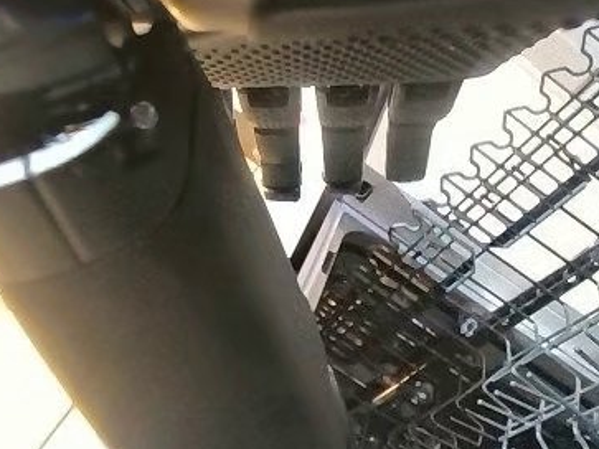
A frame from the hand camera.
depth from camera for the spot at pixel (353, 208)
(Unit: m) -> ~0.49 meters
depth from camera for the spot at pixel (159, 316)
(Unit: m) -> ~0.06 meters
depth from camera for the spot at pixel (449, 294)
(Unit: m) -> ~0.48 meters
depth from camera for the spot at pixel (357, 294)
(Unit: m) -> ~0.50 meters
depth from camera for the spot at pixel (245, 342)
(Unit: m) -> ~0.07 meters
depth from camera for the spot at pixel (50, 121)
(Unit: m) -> ~0.05 meters
